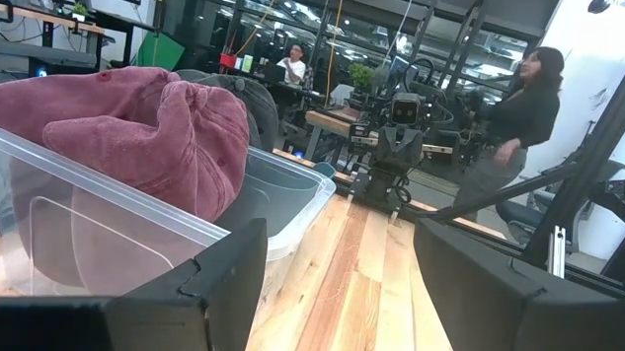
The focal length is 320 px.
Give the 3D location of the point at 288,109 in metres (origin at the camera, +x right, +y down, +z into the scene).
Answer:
(-0.323, -0.900, 4.400)

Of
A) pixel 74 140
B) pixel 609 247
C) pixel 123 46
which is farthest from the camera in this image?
pixel 123 46

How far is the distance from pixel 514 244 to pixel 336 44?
3920 millimetres

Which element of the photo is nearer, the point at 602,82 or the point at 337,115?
the point at 337,115

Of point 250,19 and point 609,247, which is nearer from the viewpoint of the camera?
point 609,247

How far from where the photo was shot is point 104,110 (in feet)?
0.739

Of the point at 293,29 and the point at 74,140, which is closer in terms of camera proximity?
the point at 74,140

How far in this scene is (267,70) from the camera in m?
4.473

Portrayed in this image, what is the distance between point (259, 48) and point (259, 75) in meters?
0.385

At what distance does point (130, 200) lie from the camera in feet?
0.613

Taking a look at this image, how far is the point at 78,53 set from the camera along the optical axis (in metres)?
3.364

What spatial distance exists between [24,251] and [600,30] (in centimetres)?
450.7

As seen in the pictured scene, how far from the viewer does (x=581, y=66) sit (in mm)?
3245

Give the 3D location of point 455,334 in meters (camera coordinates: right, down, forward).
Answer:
(0.037, 0.041, 0.082)

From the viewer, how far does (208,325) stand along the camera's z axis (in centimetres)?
6.0

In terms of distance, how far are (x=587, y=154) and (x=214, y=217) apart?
2.323 ft

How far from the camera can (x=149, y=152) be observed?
0.210m

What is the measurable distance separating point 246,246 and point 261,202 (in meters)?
0.272

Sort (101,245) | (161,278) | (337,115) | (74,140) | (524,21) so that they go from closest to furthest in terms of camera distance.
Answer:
1. (161,278)
2. (74,140)
3. (101,245)
4. (337,115)
5. (524,21)

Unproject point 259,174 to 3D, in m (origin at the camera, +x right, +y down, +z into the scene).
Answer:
(-0.060, -0.002, 0.360)

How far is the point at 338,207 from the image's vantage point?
26.93 inches

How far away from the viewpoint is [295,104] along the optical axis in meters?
4.352

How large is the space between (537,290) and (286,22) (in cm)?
480.6
